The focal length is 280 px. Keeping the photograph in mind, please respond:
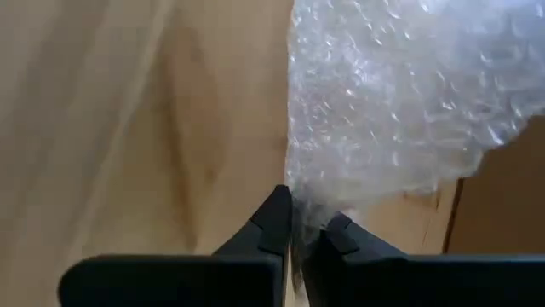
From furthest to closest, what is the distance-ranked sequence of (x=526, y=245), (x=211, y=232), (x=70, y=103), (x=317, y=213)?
1. (x=526, y=245)
2. (x=211, y=232)
3. (x=70, y=103)
4. (x=317, y=213)

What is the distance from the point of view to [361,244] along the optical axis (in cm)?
6.2

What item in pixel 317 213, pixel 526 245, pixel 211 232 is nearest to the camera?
pixel 317 213

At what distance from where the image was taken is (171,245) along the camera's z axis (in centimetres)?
12.6

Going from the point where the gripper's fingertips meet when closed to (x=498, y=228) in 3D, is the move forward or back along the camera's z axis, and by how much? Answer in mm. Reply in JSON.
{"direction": "forward", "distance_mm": 94}

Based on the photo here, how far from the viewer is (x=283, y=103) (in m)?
0.144

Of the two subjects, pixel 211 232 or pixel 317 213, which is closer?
pixel 317 213

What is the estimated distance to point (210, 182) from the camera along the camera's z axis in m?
0.131

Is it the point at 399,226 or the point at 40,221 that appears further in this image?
the point at 399,226

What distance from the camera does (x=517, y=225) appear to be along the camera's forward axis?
0.638 feet

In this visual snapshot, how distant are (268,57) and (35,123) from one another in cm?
9.9

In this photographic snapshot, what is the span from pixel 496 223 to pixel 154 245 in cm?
23.6

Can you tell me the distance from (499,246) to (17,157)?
28.6 centimetres

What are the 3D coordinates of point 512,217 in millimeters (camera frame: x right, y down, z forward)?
(175, 45, 198)

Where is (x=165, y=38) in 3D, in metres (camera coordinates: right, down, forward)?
(-0.044, -0.048, 0.114)

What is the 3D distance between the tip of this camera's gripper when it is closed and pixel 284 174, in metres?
0.042

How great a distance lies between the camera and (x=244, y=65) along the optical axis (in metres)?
0.132

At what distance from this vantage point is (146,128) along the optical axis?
0.115 m

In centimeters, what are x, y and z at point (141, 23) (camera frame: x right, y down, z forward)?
(-5.2, -5.2, 11.0)

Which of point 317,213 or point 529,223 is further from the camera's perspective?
point 529,223

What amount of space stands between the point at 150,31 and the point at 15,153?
0.066m

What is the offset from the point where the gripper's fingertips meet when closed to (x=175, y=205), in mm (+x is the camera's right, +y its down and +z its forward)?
(-54, 5, 16)

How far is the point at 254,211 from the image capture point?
0.472 feet

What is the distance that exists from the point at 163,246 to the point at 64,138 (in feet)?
0.196

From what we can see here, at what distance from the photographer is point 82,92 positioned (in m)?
0.103

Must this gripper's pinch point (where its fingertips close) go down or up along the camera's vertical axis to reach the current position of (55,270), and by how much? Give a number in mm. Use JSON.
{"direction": "down", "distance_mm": 27}

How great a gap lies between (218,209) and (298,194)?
0.181ft
